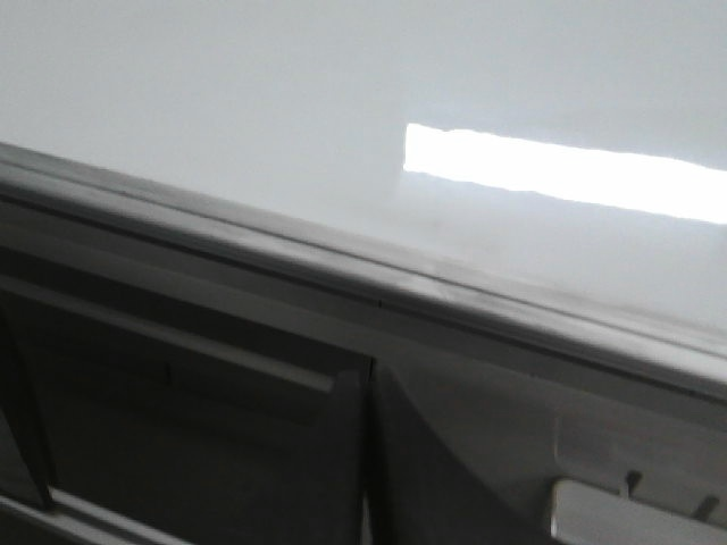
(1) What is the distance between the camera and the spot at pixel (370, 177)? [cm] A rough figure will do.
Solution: Around 24 centimeters
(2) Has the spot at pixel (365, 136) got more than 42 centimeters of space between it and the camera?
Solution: No
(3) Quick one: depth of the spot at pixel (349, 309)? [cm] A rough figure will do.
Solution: Around 24 centimeters
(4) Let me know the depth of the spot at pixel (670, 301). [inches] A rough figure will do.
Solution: Around 8 inches
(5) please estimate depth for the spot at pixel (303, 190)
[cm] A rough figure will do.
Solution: Around 25 centimeters
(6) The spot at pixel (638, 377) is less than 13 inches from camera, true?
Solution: Yes
